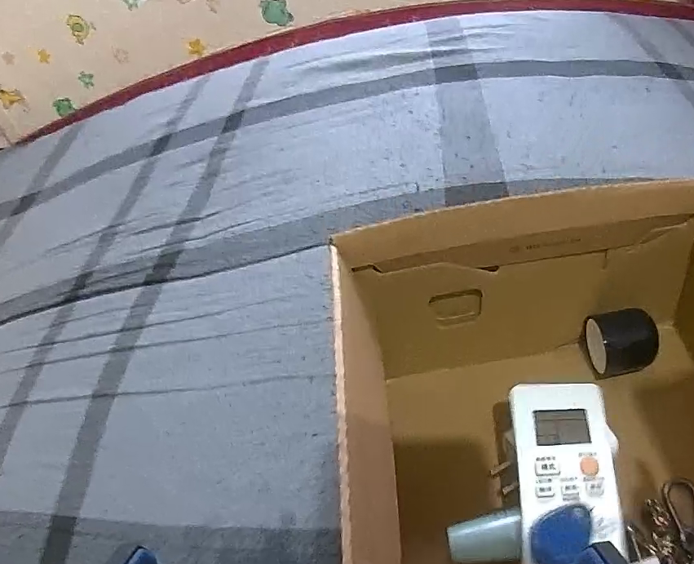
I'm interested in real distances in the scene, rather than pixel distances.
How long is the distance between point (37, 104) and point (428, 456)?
158.2 centimetres

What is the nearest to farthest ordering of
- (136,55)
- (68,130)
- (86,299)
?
(86,299)
(68,130)
(136,55)

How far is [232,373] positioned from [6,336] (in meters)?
0.344

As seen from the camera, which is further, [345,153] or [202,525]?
[345,153]

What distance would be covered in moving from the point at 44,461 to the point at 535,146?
20.90 inches

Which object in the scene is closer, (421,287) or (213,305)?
(421,287)

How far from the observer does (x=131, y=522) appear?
0.922 ft

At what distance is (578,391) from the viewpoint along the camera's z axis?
0.747 ft

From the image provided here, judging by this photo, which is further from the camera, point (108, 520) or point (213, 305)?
point (213, 305)

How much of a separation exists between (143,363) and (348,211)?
0.732 ft

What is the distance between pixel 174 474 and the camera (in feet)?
0.990

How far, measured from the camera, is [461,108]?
55.6cm

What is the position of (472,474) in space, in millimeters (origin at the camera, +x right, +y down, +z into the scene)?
(69, 103, 253)

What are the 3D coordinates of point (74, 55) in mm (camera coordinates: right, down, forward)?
(-757, -695, 1186)

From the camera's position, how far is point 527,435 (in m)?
0.218

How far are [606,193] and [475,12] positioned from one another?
0.994m

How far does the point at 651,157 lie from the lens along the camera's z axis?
0.428 m

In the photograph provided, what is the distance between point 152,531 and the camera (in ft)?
0.896

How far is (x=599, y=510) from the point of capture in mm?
178

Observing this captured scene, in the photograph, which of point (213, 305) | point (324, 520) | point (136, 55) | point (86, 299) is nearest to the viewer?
point (324, 520)

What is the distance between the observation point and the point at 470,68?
2.068 ft

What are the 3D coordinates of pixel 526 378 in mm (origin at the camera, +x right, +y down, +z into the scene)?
(110, 56, 289)

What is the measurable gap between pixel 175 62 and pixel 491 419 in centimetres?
129.4
